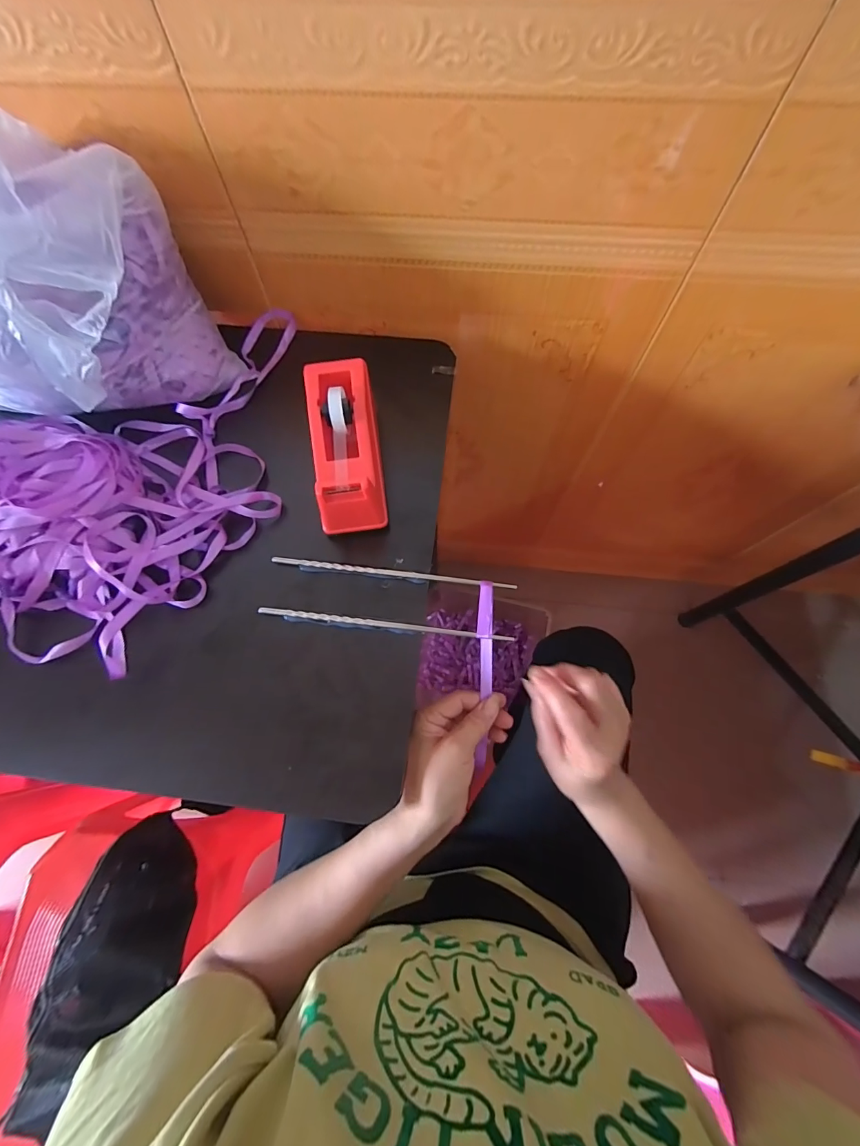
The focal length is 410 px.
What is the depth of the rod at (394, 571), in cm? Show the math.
Edge pixels: (271, 562), (516, 587)
Actual size ≈ 22.6 cm
Apparent size = √((516 − 271)² + (587 − 562)²) = 246 px
Depth = focal length × actual size ÷ apparent size = 410 × 22.6 ÷ 246 = 37.7 cm
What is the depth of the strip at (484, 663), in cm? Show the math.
Edge pixels: (484, 582), (484, 766)
Actual size ≈ 16.3 cm
Apparent size = 766 − 582 = 184 px
Depth = focal length × actual size ÷ apparent size = 410 × 16.3 ÷ 184 = 36.3 cm
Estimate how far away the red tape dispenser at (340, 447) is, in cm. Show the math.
Edge pixels: (335, 360), (356, 532)
Actual size ≈ 16.2 cm
Apparent size = √((356 − 335)² + (532 − 360)²) = 173 px
Depth = focal length × actual size ÷ apparent size = 410 × 16.2 ÷ 173 = 38.4 cm
